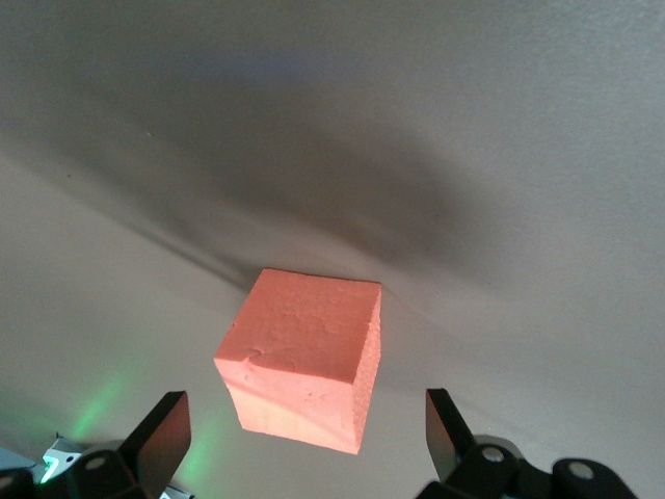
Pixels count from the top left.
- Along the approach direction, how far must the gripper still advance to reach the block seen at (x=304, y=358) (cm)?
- Approximately 0.8 centimetres.
